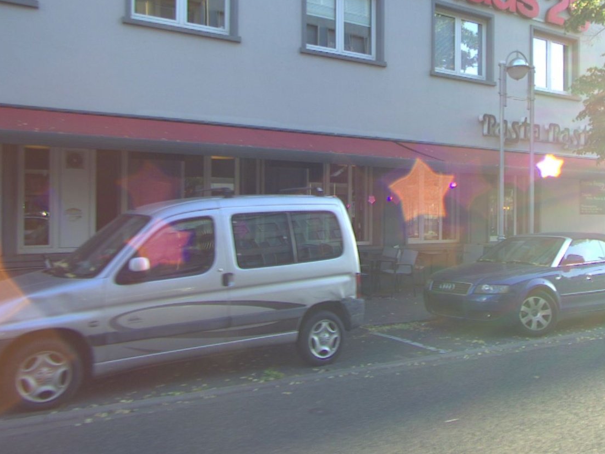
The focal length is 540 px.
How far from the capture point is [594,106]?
1227cm

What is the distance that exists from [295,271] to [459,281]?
293 centimetres

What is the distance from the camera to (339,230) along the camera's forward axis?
237 inches

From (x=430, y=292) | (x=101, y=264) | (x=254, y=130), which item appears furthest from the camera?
(x=254, y=130)

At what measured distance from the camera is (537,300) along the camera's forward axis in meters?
7.28

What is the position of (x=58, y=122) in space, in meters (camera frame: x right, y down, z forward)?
(-3.35, -1.39, 7.52)

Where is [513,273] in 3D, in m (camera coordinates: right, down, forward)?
(2.85, 0.60, 7.22)

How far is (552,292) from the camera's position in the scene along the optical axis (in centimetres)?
742

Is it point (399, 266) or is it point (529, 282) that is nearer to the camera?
point (529, 282)

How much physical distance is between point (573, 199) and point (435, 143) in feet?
18.6

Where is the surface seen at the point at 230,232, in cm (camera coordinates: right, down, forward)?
(-68, 5, 518)

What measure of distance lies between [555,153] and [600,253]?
19.8 feet

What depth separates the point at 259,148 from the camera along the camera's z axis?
8.22 m

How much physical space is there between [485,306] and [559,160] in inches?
263

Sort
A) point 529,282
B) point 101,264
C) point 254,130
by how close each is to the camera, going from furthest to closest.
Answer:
1. point 254,130
2. point 529,282
3. point 101,264

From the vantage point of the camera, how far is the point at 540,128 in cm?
1414

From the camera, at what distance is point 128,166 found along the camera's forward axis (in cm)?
918

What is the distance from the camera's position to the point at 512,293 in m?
7.13

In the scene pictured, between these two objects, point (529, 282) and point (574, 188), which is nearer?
point (529, 282)

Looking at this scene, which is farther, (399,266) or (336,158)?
(399,266)

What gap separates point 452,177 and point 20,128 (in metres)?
9.50

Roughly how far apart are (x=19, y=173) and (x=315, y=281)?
5.60 metres

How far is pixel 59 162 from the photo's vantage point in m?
8.90
